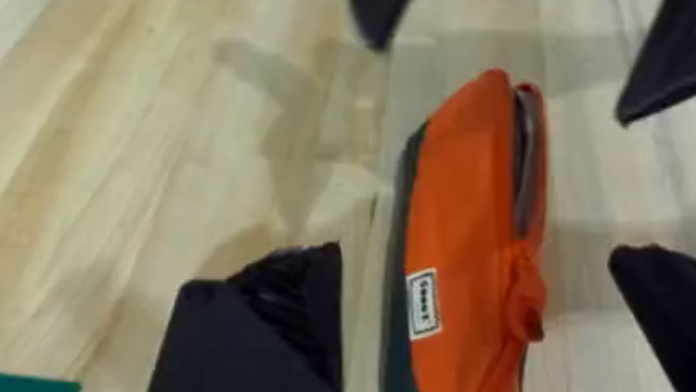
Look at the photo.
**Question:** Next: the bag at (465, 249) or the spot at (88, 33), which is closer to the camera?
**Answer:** The bag at (465, 249).

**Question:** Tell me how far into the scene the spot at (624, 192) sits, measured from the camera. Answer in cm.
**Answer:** 46 cm.

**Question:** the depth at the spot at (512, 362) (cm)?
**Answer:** 27 cm.

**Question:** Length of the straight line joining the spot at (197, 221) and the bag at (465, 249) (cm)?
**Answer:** 17 cm.

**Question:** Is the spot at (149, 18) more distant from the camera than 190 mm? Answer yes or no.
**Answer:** Yes.

